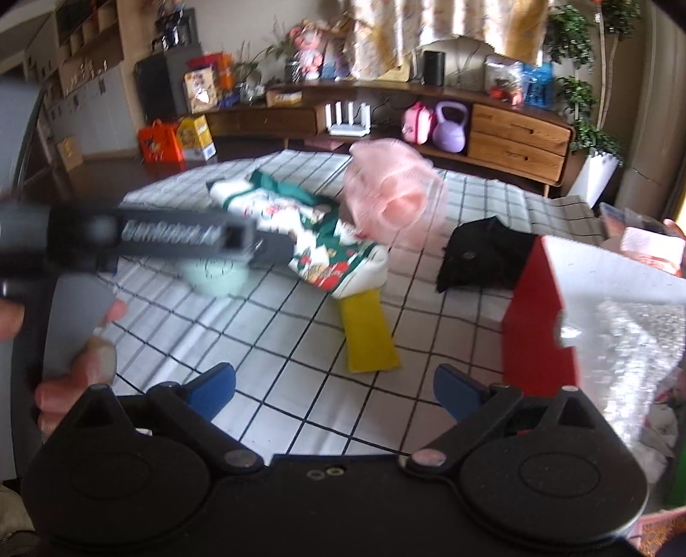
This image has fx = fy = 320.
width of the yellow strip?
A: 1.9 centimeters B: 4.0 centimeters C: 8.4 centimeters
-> B
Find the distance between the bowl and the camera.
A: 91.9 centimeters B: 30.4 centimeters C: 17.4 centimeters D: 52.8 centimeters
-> B
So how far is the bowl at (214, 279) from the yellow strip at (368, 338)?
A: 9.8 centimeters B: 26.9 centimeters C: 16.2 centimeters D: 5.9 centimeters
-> C
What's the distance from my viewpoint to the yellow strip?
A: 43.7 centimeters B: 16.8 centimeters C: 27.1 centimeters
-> C
